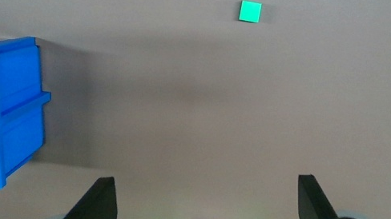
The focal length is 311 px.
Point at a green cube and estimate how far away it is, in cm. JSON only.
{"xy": [249, 11], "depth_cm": 56.1}
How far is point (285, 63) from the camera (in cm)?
60.5
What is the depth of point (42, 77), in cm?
64.9
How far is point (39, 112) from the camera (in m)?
0.647
